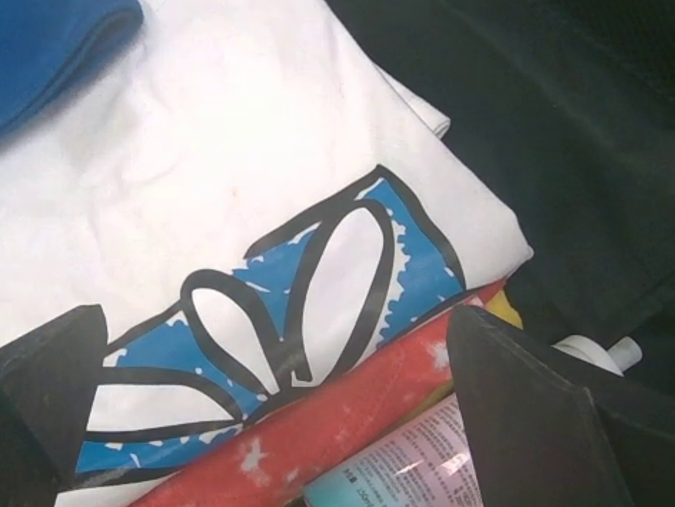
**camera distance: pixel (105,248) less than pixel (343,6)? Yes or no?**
yes

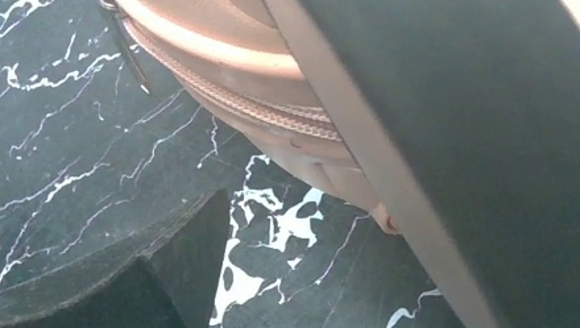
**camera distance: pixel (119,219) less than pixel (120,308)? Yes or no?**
no

